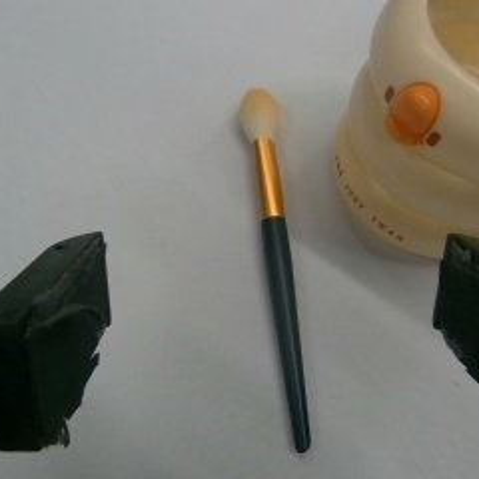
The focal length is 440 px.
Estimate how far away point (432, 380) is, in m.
0.194
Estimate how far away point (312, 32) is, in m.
0.283
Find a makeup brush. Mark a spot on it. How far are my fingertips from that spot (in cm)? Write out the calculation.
Where the fingertips would meet: at (265, 264), depth ≈ 11.2 cm
Makeup brush: at (258, 114), depth ≈ 23.5 cm
Ahead = object depth − fingertip depth = 23.5 − 11.2 = 12.3 cm
Right of the fingertips ≈ 0.6 cm
Down from the fingertips ≈ -7.4 cm
Distance = √(ahead² + right² + down²) = √(12.3² + 0.6² + (-7.4)²) = 14.4 cm
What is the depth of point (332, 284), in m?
0.212
